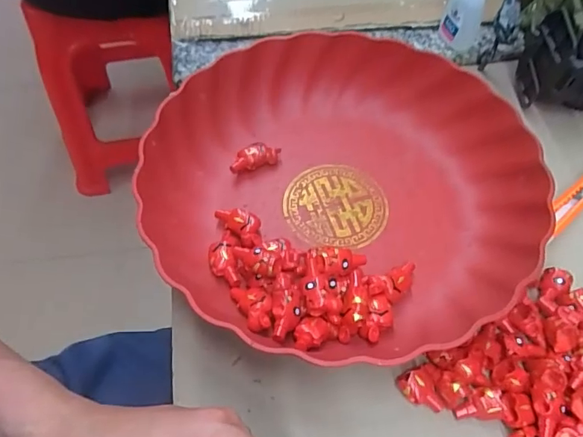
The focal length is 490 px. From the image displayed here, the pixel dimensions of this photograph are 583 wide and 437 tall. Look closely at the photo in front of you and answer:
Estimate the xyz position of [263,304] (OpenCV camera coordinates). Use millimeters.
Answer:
(-16, 48, 272)

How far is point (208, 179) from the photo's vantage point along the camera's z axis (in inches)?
13.58

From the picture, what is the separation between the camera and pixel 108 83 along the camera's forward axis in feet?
4.56

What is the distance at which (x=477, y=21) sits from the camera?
1.339 ft

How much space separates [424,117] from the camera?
370 mm

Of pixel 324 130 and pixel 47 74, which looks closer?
pixel 324 130

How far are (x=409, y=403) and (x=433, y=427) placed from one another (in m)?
0.02

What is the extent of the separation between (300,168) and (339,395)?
0.16 m

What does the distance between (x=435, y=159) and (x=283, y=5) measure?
20.6 cm

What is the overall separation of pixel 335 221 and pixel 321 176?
0.127 ft

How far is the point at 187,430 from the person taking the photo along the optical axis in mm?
198

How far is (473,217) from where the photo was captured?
0.33 m

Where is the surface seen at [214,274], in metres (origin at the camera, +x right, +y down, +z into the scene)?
(-0.047, 0.034, 0.299)

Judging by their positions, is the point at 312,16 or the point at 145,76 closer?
the point at 312,16

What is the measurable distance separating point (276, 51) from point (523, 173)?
0.626ft

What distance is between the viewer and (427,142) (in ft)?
1.21

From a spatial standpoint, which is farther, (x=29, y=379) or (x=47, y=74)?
(x=47, y=74)

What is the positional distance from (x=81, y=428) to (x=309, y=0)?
0.39 meters

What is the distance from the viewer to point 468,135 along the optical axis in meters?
0.35

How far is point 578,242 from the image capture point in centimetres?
32.5

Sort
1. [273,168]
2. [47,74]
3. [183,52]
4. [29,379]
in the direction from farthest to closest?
[47,74] → [183,52] → [273,168] → [29,379]

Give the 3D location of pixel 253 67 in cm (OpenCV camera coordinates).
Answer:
(-2.8, -11.2, 35.9)

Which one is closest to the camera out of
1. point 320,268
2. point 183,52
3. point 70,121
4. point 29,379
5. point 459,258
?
point 29,379
